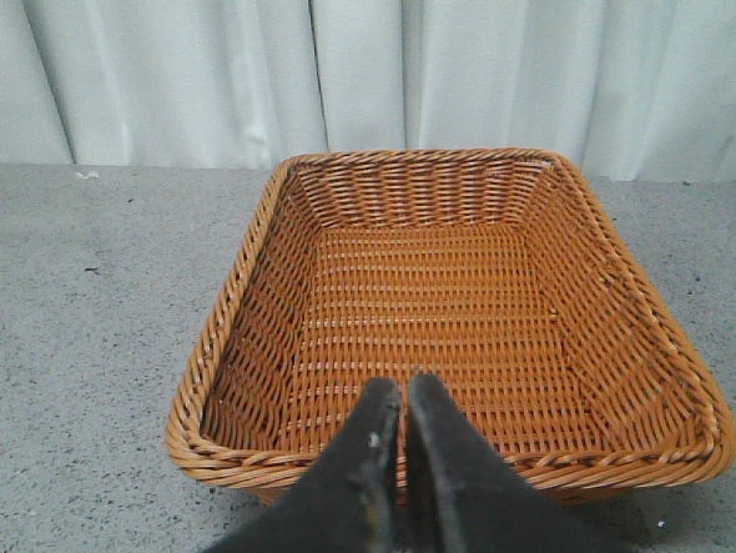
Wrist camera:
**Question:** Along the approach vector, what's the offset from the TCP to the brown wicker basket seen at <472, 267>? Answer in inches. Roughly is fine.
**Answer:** Roughly 13 in

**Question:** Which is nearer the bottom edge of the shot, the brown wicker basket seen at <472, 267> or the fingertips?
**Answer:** The fingertips

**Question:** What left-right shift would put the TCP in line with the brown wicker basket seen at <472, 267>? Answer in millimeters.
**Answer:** Right by 60 mm

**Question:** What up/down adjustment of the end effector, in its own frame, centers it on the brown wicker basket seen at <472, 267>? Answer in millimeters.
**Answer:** Down by 86 mm

